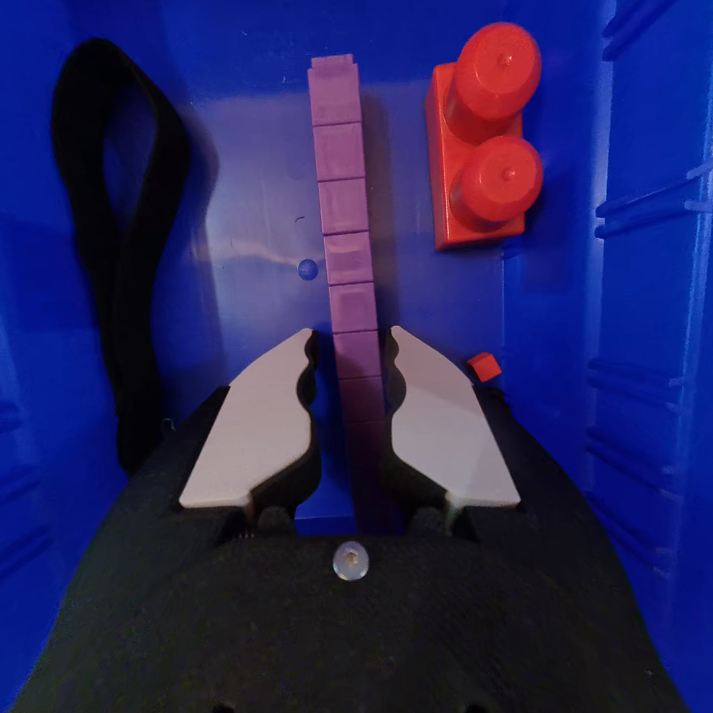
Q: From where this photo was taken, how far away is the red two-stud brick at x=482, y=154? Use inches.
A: 3.9 in
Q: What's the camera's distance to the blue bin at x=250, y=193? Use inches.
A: 5.4 in
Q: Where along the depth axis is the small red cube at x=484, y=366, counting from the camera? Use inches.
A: 5.4 in
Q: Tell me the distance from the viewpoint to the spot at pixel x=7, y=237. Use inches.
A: 4.0 in
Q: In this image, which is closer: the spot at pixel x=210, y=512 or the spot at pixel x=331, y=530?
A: the spot at pixel x=210, y=512
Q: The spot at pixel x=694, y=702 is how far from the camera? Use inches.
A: 3.0 in
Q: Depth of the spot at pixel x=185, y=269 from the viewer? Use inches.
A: 5.6 in
